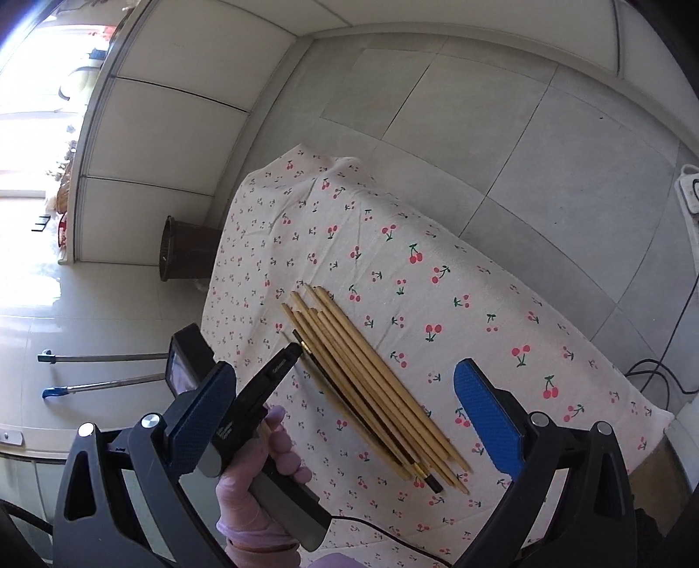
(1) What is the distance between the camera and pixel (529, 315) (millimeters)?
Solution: 161
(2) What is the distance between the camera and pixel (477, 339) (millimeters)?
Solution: 183
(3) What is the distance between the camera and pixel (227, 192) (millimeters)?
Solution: 1099
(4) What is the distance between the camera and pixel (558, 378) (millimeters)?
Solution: 136
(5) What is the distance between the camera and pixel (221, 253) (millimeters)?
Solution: 494
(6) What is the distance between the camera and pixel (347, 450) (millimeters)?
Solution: 266
